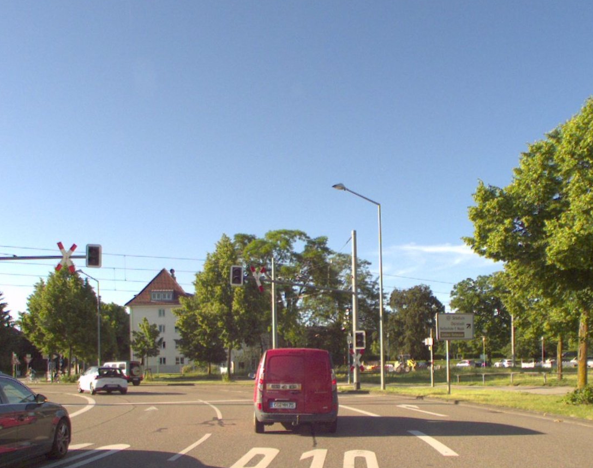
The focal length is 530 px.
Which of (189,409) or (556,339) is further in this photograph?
(556,339)

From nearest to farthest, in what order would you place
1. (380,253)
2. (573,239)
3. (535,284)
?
(573,239), (535,284), (380,253)

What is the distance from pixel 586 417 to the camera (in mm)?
12273

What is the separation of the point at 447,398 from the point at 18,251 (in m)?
18.2

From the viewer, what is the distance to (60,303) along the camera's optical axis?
4860cm

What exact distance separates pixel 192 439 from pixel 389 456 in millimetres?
3750

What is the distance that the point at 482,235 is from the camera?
16951mm

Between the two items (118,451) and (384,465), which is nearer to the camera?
(384,465)

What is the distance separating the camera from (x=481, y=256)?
1736 cm

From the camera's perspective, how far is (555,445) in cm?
871

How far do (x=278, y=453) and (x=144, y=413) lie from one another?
8.01m

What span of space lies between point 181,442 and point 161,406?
8718 millimetres

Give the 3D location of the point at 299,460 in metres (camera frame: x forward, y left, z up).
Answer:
(7.38, -0.04, -3.30)

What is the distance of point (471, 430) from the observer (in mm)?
10769

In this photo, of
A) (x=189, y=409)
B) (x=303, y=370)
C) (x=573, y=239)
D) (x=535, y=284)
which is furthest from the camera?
(x=535, y=284)

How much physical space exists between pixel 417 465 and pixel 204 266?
1356 inches

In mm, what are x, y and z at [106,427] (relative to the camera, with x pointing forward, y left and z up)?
(11305, 4367, -4302)

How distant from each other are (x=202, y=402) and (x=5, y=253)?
1030 cm

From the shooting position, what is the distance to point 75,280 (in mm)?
51248

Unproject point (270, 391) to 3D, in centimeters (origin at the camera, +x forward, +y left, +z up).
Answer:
(994, 53, -301)

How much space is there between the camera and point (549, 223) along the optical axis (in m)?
15.9

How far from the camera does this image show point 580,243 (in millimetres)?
15350

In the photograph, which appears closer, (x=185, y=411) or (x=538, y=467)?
(x=538, y=467)
